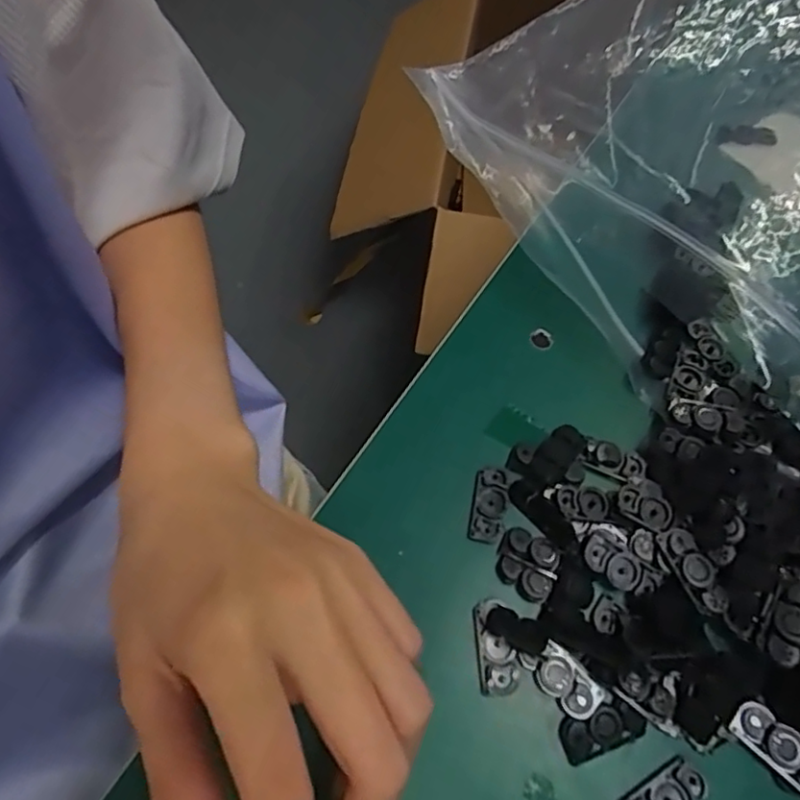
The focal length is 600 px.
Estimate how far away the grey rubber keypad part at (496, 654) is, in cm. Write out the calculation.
Edge pixels: (491, 599), (502, 696)
Actual size ≈ 3.3 cm
Apparent size = √((502 − 491)² + (696 − 599)²) = 98 px
Distance = focal length × actual size ÷ apparent size = 600 × 3.3 ÷ 98 = 20.2 cm
